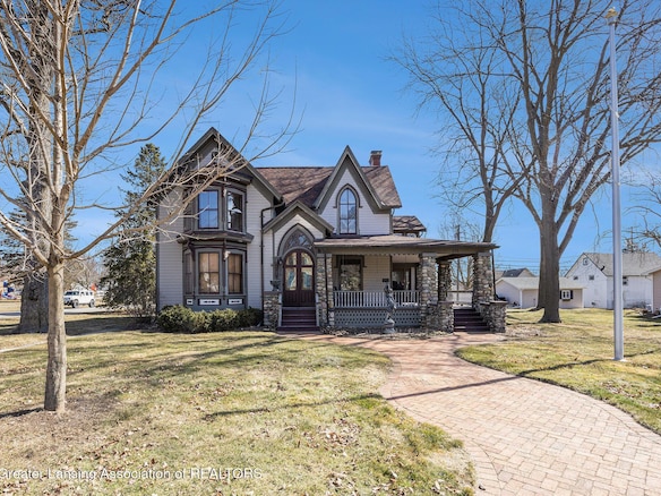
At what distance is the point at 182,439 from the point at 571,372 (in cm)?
848

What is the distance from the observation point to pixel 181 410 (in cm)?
594

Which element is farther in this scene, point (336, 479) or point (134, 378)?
point (134, 378)

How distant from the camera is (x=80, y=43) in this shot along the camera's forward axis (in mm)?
5754

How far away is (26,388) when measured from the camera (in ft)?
23.0

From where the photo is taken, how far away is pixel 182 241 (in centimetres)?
1850

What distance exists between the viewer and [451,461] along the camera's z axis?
14.7 ft

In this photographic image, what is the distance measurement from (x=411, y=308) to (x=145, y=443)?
13.8 m

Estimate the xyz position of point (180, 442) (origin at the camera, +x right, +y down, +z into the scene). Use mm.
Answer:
(-1915, 2474, 4812)

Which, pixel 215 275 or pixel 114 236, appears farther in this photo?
pixel 215 275

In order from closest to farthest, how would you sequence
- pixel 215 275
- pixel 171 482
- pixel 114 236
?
1. pixel 171 482
2. pixel 114 236
3. pixel 215 275

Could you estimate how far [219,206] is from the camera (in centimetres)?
1791

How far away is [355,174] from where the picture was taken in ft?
66.3

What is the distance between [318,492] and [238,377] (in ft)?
14.7

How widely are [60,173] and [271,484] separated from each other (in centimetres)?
519

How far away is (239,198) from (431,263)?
983cm

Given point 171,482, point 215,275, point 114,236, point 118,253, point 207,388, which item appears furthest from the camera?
point 118,253

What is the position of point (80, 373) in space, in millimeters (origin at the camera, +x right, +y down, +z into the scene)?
(-5420, 2712, 8143)

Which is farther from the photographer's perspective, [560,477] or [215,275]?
[215,275]

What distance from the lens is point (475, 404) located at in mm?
6611

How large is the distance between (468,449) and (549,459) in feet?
3.08

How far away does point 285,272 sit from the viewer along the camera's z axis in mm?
19081

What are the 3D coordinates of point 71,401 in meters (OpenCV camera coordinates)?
(-4.27, 2.53, 6.19)
